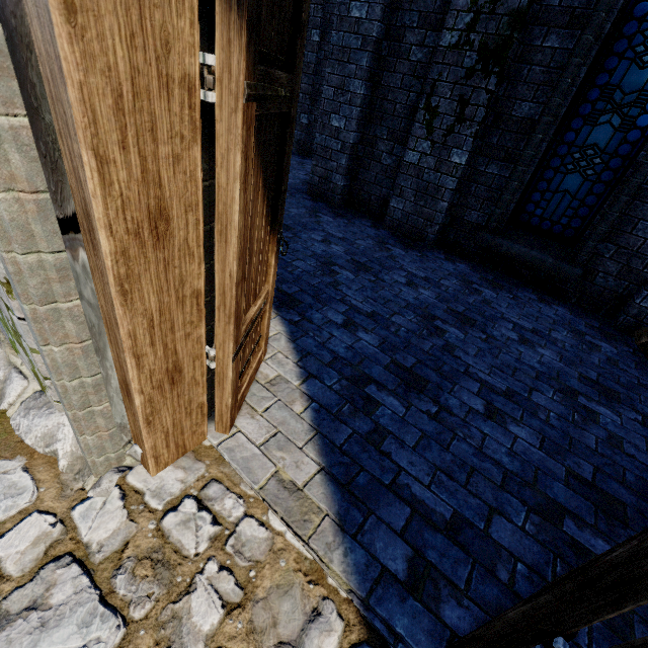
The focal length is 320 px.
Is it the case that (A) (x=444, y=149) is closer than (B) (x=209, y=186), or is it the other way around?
(B) (x=209, y=186)

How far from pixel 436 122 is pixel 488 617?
223 inches

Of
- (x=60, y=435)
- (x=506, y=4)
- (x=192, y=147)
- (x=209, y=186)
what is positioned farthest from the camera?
(x=506, y=4)

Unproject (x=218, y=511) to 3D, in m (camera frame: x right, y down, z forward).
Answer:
(-0.56, 1.00, 1.73)

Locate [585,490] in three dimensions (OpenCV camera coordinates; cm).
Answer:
(183, 116, 227)

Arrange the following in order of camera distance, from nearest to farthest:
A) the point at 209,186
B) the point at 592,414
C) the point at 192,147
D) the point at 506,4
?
the point at 192,147 < the point at 209,186 < the point at 592,414 < the point at 506,4

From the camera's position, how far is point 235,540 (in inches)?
64.5

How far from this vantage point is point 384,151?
584 cm

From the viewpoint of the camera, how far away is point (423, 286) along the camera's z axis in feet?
14.4

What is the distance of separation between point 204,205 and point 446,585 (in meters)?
2.15

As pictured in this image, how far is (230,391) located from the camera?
182 centimetres

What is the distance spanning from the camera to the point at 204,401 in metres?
1.82

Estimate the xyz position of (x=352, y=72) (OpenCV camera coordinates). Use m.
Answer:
(0.48, -4.19, 5.40)

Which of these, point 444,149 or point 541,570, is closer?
point 541,570

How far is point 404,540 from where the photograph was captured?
177 cm

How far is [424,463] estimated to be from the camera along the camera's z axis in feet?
7.17

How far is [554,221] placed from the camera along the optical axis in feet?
16.6

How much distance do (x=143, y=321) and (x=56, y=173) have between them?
1.75 feet

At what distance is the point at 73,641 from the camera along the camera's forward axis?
1.26 m

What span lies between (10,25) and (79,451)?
5.91 feet

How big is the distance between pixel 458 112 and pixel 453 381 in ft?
13.4

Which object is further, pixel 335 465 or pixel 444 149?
pixel 444 149

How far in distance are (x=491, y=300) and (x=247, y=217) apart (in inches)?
160
